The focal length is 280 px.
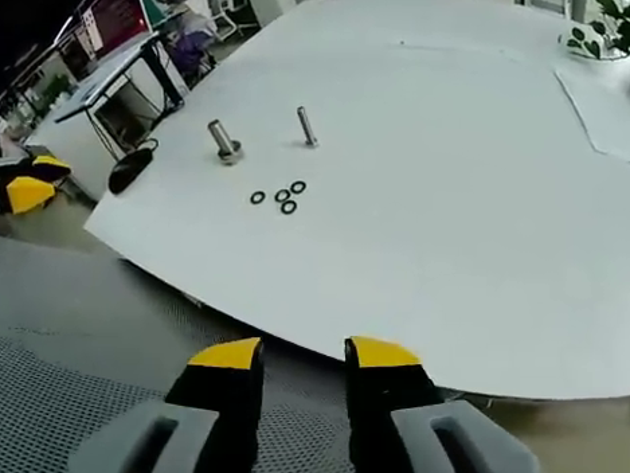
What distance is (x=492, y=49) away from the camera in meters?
0.401

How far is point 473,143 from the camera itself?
11.63 inches

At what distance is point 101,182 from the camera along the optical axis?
5.232 feet

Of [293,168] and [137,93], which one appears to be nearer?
[293,168]

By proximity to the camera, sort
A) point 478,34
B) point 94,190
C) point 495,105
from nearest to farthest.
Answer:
point 495,105, point 478,34, point 94,190

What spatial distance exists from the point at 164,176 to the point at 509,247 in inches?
19.34

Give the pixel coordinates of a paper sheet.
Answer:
(615, 117)

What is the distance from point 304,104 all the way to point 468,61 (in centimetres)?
32.5

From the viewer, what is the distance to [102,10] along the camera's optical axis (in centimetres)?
41.8

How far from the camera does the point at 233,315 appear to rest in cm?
26.0

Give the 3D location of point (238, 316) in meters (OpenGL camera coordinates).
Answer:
(-0.072, -0.078, -0.258)

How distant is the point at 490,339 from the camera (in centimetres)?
19.0

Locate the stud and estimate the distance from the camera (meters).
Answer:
(306, 126), 0.334 meters

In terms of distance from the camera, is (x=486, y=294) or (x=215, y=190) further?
(x=215, y=190)

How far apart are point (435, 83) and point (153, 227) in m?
0.484

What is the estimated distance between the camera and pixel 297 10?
81.2 centimetres

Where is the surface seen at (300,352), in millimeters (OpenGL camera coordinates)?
(-11, -102, -232)

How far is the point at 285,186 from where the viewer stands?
0.331 meters

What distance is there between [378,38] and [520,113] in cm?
37.1
